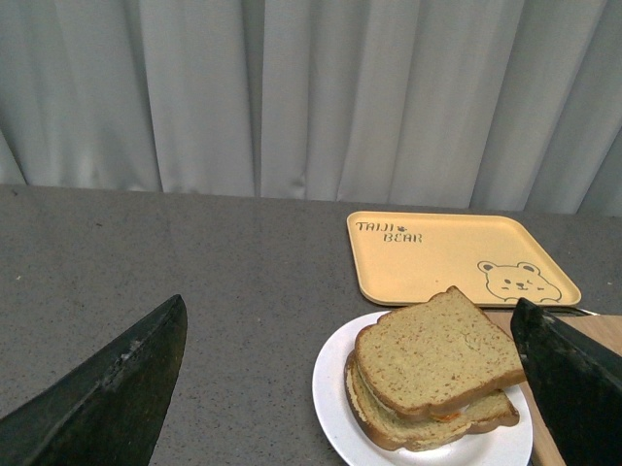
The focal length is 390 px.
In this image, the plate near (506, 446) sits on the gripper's right.
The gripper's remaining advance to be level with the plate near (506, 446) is five inches.
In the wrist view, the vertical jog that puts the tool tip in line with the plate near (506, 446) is ten inches down.
